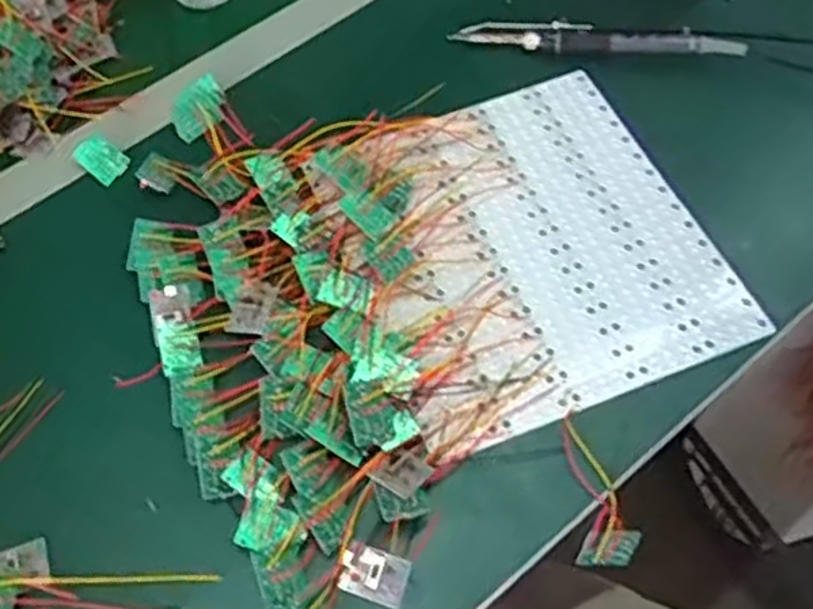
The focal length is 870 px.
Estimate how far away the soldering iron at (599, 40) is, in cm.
66.6
